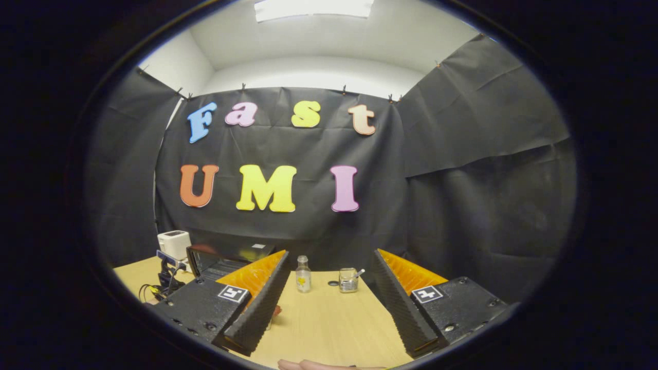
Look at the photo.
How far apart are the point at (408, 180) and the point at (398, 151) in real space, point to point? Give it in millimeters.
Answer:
233 mm
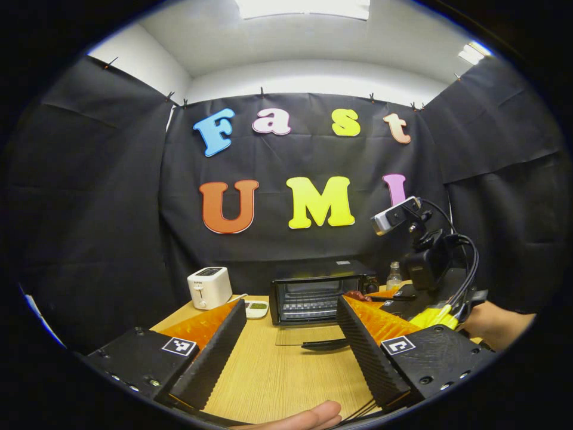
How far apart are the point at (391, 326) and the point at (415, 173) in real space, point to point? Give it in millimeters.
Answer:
1181 mm
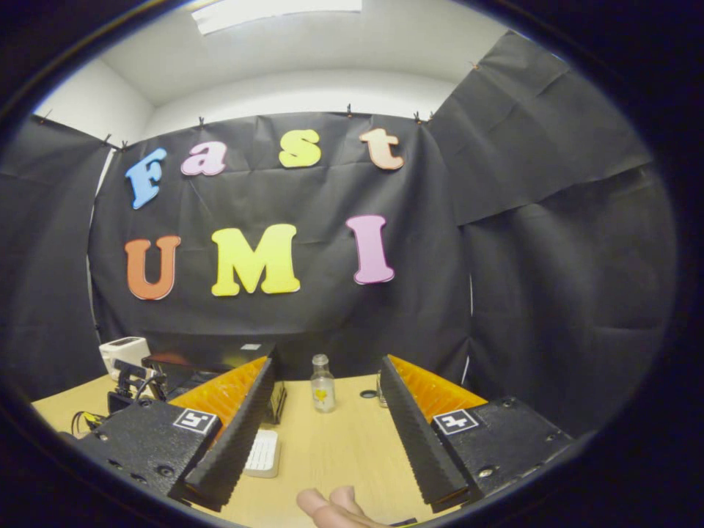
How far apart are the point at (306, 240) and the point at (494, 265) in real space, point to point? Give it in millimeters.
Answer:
723 mm
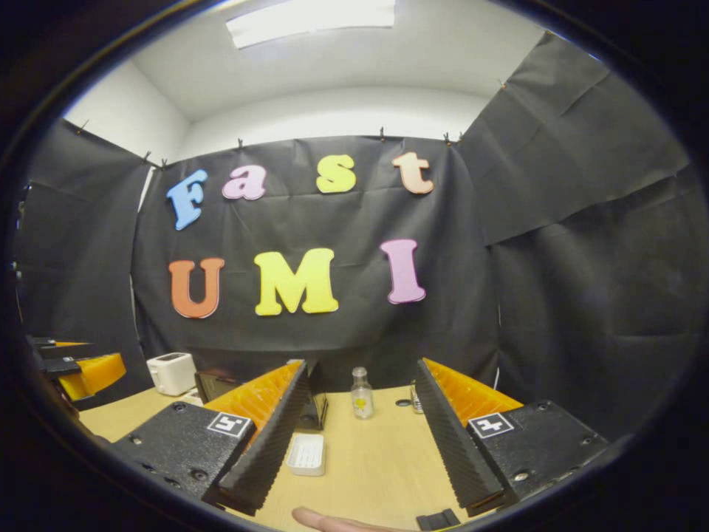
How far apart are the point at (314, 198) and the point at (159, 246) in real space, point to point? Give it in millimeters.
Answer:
829 mm
